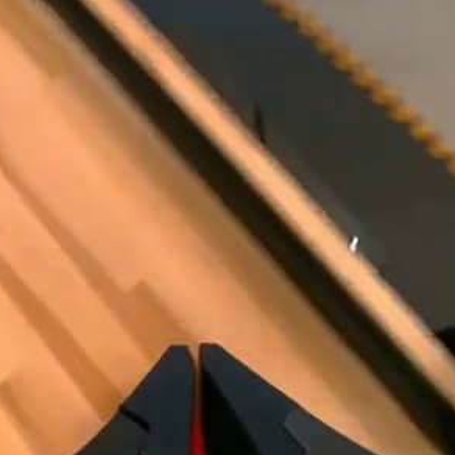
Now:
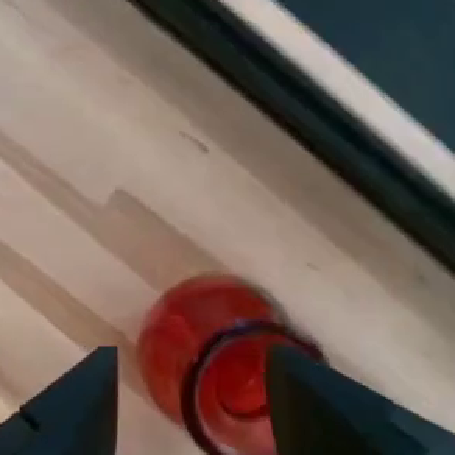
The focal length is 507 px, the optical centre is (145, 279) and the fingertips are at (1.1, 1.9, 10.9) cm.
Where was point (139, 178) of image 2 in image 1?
[158, 274]
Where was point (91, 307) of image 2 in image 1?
[101, 368]
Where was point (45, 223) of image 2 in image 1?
[81, 297]
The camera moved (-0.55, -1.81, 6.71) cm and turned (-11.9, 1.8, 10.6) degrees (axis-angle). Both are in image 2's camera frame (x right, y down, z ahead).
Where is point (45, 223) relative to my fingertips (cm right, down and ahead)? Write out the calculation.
Match in image 1: (81, 297)
Lens distortion: small
Corrected for the turn = (81, 297) rotated by (11.9, -1.8, -10.6) degrees = (59, 205)
Disparity in y = 205 - 223 = -18 px
Pixels from centre = 205 - 279 = -74 px
Depth = (focal length × move down - pixels from centre × move ahead) / disparity = (507 × (-1.81) - (-74) × 6.71) / (-18) = (-917.67 - (-496.54)) / (-18) = -421.13 / (-18) = 23.4 cm
Right of the camera = (x - centre x) × depth / focal length = (45 - 145) × 23.4 / 507 = -4.6 cm
Down from the camera = (y - centre y) × depth / focal length = (223 - 279) × 23.4 / 507 = -2.6 cm
From the fingertips = (right, down, depth) - fingertips = (-4.6, -2.6, 23.4) - (1.1, 1.9, 10.9) = (-5.7, -4.5, 12.5) cm
Between the fingers? no
